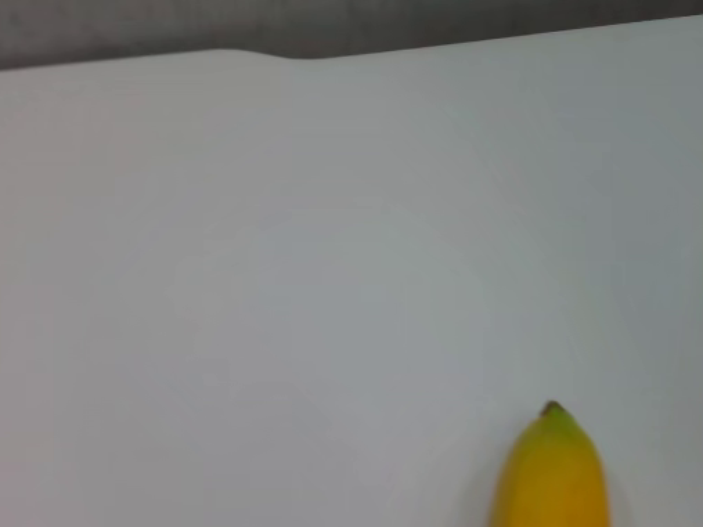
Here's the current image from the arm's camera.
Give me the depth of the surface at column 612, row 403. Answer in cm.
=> 31.8
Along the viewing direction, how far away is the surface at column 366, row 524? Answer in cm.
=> 28.2
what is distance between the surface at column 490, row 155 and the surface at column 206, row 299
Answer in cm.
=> 16.6
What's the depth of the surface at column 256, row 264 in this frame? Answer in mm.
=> 368
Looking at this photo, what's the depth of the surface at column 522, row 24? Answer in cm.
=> 56.3
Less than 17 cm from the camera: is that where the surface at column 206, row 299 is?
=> No
